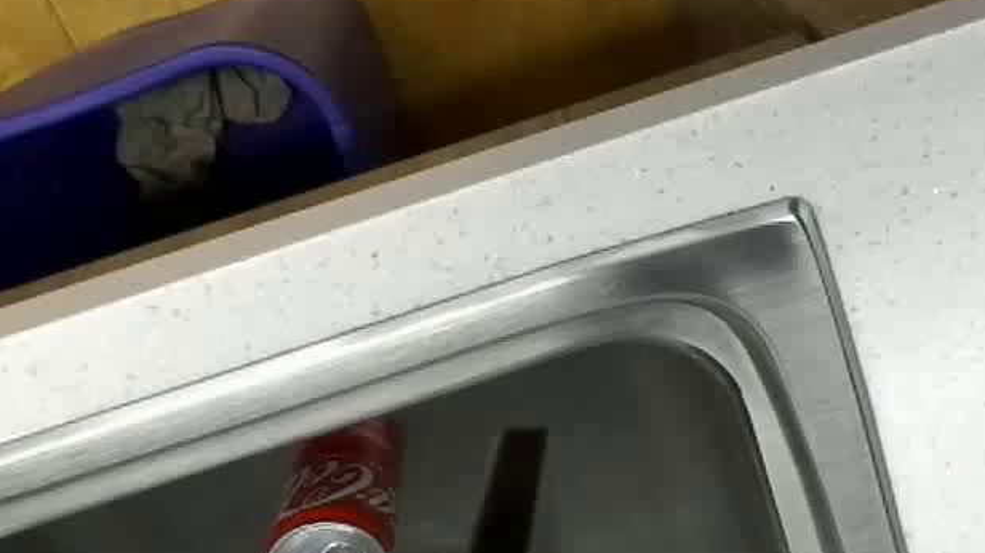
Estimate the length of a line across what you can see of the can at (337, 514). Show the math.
True size ≈ 5.3 cm
Edge pixels: (283, 496), (394, 533)
Size in the image = √((394 − 283)² + (533 − 496)²) = 117 px
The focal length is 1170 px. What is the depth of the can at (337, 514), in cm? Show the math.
Distance from the camera = focal length × true size ÷ size in the image = 1170 × 5.3 ÷ 117 = 53.0 cm
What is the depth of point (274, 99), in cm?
110.3
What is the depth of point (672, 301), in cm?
45.8
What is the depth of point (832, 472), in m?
0.50
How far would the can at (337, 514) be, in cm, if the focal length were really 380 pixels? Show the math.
Distance from the camera = focal length × true size ÷ size in the image = 380 × 5.3 ÷ 117 = 17.2 cm
